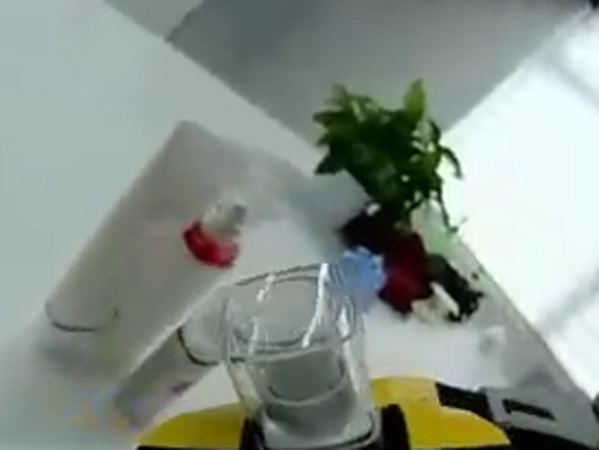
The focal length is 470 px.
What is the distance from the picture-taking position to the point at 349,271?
86.0cm

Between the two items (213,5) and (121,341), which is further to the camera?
(213,5)

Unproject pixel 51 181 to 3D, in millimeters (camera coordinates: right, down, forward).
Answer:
(-235, -39, 394)

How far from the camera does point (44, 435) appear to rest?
224 millimetres

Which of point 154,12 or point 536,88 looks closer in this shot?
point 536,88

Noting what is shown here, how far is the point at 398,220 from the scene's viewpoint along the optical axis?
1053 mm

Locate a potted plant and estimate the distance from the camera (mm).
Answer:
(387,152), 1024 mm

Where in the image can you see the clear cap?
(299, 365)

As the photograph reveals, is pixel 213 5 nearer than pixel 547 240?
No

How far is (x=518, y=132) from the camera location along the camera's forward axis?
218.9 cm

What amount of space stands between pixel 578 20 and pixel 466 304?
1.824 metres

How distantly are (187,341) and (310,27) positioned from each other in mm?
2947

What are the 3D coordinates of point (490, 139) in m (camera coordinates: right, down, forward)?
(0.999, -0.442, 2.260)

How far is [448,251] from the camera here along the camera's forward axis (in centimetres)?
160.5

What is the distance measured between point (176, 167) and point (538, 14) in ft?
8.902

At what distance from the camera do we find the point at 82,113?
526mm

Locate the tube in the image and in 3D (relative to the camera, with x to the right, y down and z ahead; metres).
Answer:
(128, 251), at (-0.094, 0.015, 0.244)

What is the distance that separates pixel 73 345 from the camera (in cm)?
29.4

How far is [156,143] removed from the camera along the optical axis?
2.132ft

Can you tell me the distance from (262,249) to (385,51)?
7.460 feet
